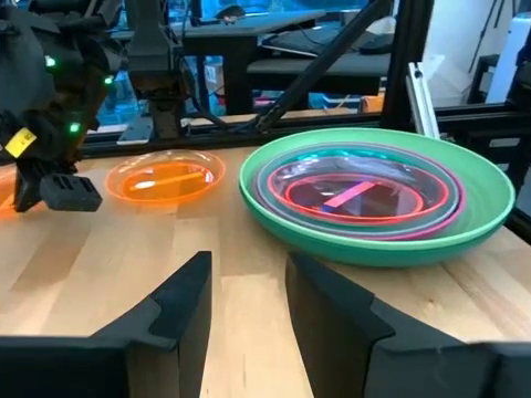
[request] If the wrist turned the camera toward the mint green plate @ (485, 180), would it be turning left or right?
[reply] right
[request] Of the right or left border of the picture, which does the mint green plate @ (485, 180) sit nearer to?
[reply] right
